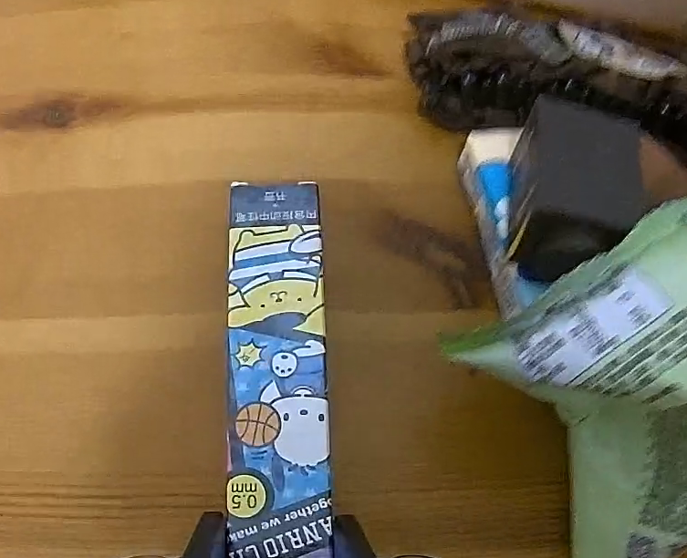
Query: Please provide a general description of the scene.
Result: The scene shows a wooden surface with visible knots and grain, viewed from above. A slim, illustrated box lies at the gripper near the bottom edge, while several other items, including green packaging and a black box-shaped object, are gathered on the right.
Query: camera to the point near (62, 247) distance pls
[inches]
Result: around 8.6 inches
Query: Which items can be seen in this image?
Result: A narrow box with cartoon characters, a green package, a black box-shaped object, a partly hidden blue and white item and a dark, shiny item are visible on a wooden surface.
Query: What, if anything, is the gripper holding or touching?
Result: A narrow box printed with cartoon characters.
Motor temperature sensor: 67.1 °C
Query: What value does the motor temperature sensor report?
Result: The motor temperature sensor reports 67.1 °C.
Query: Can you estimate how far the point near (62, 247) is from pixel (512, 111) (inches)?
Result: around 6.4 inches
